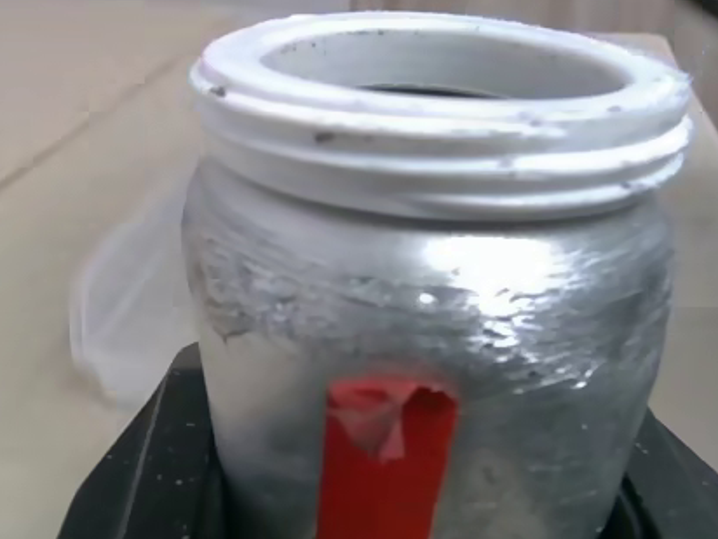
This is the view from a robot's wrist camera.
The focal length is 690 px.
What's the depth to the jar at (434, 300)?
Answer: I'd estimate 5.4 cm.
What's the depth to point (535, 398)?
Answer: I'd estimate 5.6 cm.
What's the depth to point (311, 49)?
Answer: I'd estimate 7.0 cm.
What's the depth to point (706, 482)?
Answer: I'd estimate 6.7 cm.
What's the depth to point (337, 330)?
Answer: I'd estimate 5.5 cm.
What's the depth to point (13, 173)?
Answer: I'd estimate 37.1 cm.
